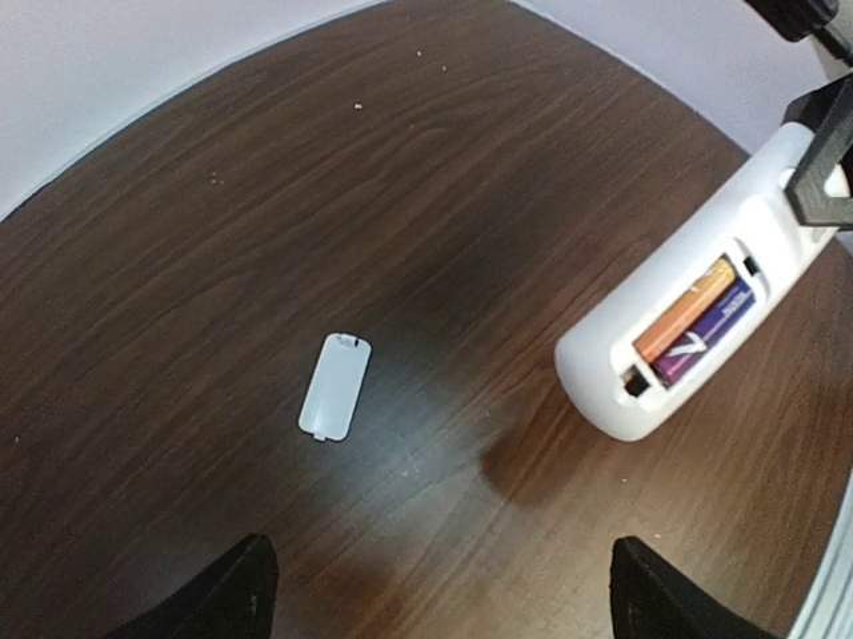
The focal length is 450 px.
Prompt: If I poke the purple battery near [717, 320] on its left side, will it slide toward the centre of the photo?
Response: no

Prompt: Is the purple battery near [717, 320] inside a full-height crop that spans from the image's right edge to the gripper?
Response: yes

